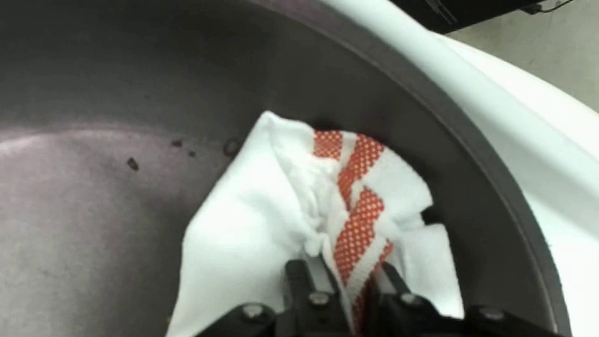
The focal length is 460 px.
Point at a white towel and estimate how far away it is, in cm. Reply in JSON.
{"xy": [318, 193], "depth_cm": 15.9}
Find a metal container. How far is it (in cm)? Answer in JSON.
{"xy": [51, 116], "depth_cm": 15.8}
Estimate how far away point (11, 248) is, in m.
0.160
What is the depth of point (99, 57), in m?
0.148
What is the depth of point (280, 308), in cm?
15.9
